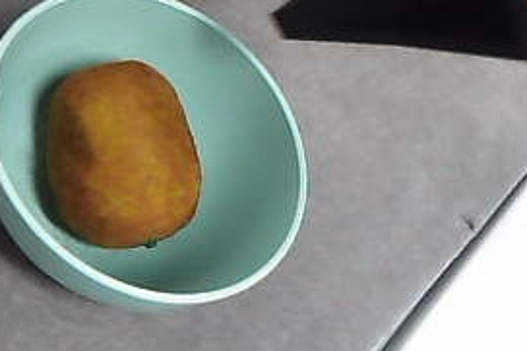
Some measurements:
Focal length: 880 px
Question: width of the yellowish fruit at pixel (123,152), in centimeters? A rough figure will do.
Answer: Maybe 5 cm.

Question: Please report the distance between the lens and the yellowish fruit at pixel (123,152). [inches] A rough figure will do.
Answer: 12 in from the camera.

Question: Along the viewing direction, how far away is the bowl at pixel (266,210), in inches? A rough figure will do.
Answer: Around 13 in.

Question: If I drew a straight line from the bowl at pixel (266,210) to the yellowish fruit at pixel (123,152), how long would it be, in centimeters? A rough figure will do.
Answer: Roughly 6 cm.

